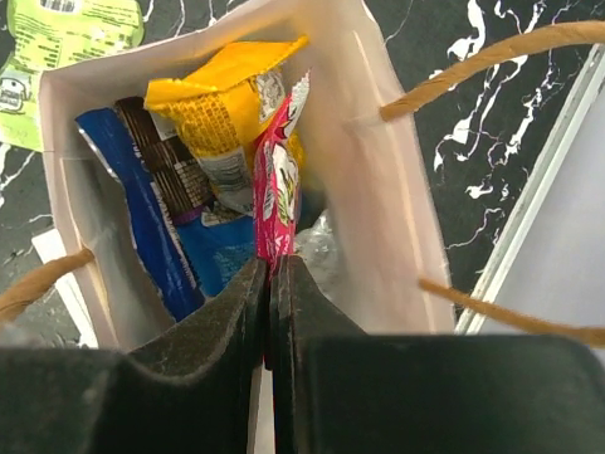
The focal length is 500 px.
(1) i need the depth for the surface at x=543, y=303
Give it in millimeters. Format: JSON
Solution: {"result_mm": 396}
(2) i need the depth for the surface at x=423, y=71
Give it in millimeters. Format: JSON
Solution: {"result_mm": 362}
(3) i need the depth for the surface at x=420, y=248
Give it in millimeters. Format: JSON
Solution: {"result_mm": 165}
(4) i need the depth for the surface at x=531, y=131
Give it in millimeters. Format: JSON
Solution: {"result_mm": 392}
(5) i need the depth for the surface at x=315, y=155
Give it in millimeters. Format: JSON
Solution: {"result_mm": 228}
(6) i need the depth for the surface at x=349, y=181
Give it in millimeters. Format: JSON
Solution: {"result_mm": 203}
